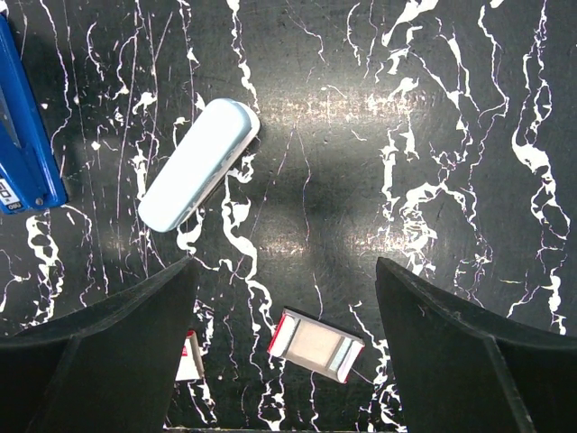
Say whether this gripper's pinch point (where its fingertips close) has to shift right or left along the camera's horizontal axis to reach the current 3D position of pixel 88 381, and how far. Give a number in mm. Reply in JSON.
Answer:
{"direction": "left", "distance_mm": 38}

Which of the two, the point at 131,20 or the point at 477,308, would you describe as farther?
the point at 131,20

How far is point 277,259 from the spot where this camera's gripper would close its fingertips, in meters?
0.13

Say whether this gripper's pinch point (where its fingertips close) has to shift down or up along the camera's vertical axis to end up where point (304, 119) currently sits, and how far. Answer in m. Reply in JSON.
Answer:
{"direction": "up", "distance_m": 0.093}

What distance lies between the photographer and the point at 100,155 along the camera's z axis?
0.28 metres

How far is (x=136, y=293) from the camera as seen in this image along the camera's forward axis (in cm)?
10.1

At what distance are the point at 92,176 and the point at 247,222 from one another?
13.0cm

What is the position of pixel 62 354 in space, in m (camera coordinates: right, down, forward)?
(-0.039, 0.023, 0.061)

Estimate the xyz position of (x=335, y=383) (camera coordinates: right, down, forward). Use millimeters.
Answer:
(40, 140, 300)

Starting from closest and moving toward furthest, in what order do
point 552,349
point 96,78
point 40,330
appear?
point 552,349
point 40,330
point 96,78

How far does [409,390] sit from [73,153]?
11.33 inches

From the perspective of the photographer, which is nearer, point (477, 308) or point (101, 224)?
point (477, 308)

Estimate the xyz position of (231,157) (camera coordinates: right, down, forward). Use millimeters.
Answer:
(-41, -45, 252)

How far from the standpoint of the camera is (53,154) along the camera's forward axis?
0.914 feet

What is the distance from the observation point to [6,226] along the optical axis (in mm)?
295

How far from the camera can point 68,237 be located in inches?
11.51

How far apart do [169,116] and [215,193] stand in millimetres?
66

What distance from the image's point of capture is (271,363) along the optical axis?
0.30 metres

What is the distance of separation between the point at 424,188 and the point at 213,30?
191mm

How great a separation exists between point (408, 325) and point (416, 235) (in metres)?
0.17

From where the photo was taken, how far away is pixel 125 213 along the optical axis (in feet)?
0.93

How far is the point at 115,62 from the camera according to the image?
0.854 ft

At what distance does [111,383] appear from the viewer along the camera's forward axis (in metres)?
0.08

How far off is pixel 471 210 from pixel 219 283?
203 millimetres

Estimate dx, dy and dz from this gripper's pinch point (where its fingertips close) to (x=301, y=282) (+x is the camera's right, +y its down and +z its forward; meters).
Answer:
(0.012, 0.030, 0.134)

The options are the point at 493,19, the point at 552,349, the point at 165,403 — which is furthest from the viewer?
the point at 493,19

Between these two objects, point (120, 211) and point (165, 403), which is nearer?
point (165, 403)
